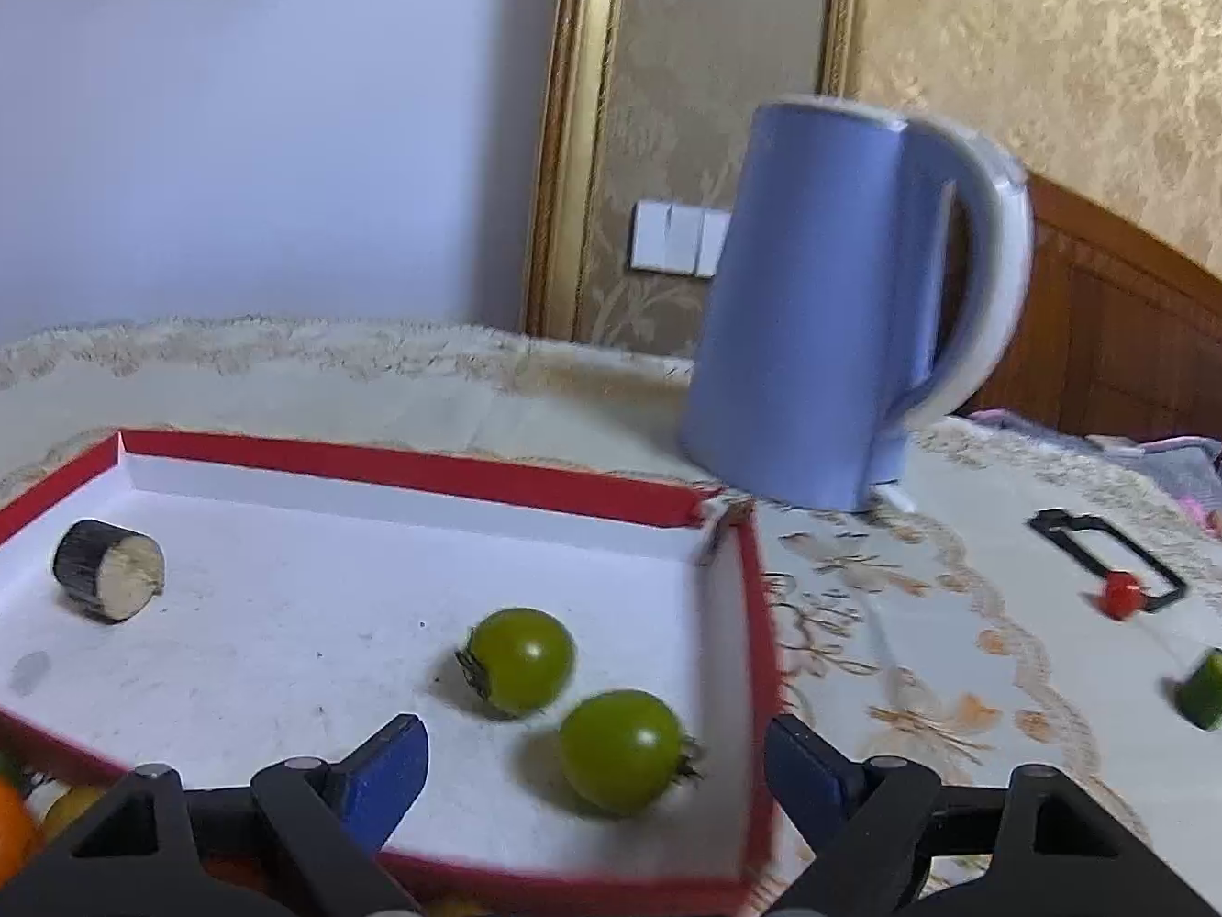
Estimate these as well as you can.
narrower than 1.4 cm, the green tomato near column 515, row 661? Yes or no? no
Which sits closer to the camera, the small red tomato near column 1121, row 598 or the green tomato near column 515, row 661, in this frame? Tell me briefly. The green tomato.
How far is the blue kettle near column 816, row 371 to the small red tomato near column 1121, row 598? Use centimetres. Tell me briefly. approx 22.1 cm
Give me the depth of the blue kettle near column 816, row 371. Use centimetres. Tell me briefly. Looks like 34.4 cm.
